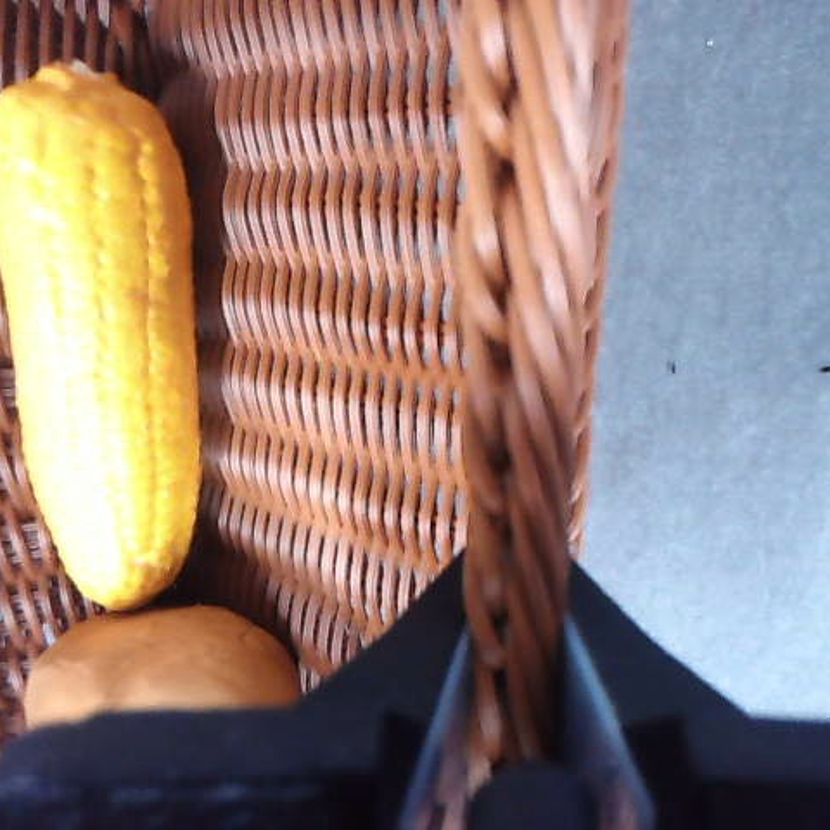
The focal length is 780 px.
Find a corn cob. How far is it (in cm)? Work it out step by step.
Position in the image: (95, 331)
Edge pixels: (68, 64), (145, 602)
Span in the image = √((145 − 68)² + (602 − 64)²) = 543 px
Actual span ≈ 13.5 cm
Distance from the camera = focal length × actual span / span in the image = 780 × 13.5 / 543 = 19.4 cm
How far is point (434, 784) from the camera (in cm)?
6.7
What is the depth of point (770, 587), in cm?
29.3
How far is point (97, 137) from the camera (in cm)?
18.0
